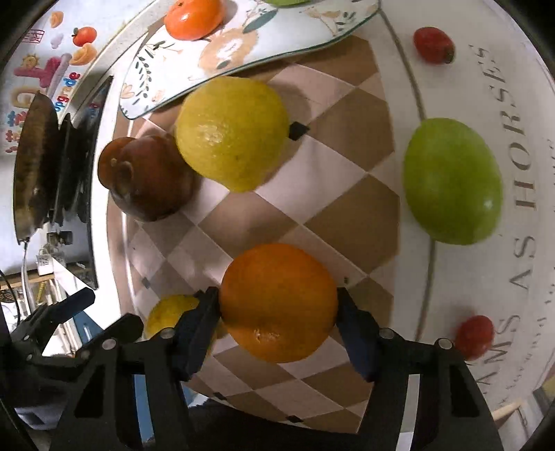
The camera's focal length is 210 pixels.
**How far apart are the brown fruit at x=147, y=180 and the green fruit at x=452, y=180 in real space, point to point?**
6.3 in.

**Judging from the image, how far is the floral plate at x=243, y=52 from the checkered cloth at x=347, y=215?**
5.8 in.

**Which is nearer in depth, the orange at x=278, y=301 or the brown fruit at x=147, y=180?**
The orange.

**If I drew a straight line from the orange at x=278, y=301 to pixel x=373, y=113, how long would it be?**
4.7 in.

**How far does pixel x=407, y=198 sit from pixel x=287, y=293?**
2.8 in.

**Need the closer of the floral plate at x=243, y=52 and the green fruit at x=452, y=180 to the camera.**
The green fruit.

**Which is further into the scene, the checkered cloth at x=347, y=215 or pixel x=389, y=343?**
The checkered cloth at x=347, y=215.

**Out of pixel x=407, y=198 and pixel x=303, y=134, which one is the farther away?**
Pixel x=303, y=134.

